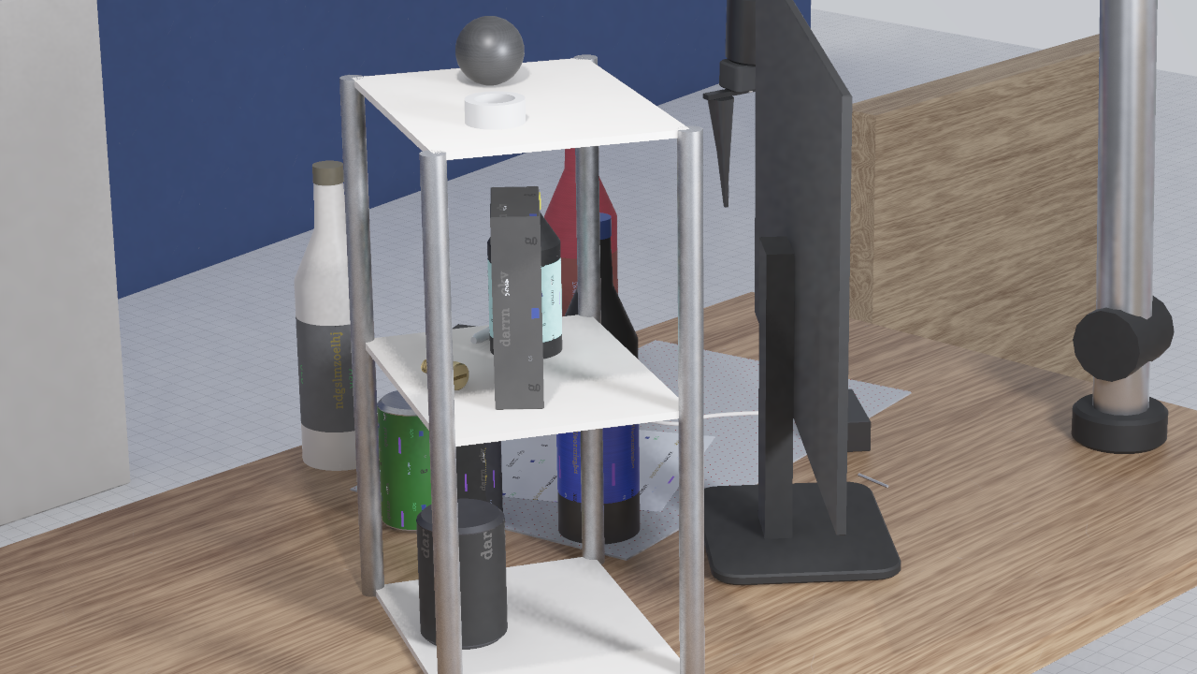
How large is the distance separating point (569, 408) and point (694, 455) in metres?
0.106

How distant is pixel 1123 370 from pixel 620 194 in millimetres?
3805

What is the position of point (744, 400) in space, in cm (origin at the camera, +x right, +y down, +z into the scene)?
(15.3, 6.6, 300.0)

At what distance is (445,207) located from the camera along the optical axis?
7.093ft

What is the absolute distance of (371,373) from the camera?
2.469 m

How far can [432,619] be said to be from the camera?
7.891 feet

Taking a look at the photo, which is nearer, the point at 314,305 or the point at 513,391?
the point at 513,391

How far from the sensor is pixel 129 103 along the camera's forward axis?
228.16 inches

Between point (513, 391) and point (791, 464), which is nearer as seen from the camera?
point (513, 391)

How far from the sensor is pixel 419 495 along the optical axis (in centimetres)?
264.9

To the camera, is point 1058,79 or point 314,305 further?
point 1058,79

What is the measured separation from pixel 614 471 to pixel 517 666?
0.294 m

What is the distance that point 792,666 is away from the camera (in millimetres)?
2382

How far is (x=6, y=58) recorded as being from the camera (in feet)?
14.807

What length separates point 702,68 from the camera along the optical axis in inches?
295.69

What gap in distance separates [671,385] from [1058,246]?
67.79 inches

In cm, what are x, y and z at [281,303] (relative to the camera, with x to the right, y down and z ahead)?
(-64.2, -6.7, 582.3)
